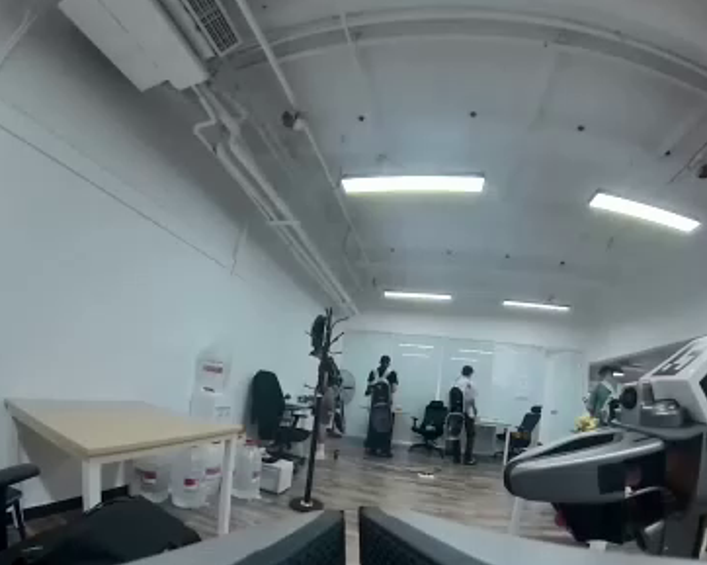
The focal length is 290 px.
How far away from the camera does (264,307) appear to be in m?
3.819

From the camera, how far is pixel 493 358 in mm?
5688

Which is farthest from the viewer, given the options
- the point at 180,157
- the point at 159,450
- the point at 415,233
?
the point at 415,233

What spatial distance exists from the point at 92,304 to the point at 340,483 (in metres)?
2.851

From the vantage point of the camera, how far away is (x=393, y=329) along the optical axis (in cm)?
616.8

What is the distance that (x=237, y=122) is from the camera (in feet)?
7.382

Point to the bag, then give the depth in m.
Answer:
(94, 542), 0.281 m

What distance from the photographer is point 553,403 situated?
5.164 m

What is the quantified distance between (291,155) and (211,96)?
1.614m

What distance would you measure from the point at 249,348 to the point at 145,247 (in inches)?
70.71

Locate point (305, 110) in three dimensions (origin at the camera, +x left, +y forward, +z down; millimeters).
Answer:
(463, 2919, -1763)

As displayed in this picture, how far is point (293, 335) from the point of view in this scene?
4.714m

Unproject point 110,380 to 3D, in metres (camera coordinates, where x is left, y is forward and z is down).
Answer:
(1.728, 1.638, 0.598)

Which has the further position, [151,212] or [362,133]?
[362,133]

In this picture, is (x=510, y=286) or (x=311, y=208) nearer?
(x=311, y=208)

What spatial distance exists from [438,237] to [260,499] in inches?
183.21

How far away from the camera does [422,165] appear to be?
3.543 m

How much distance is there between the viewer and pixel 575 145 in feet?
8.993
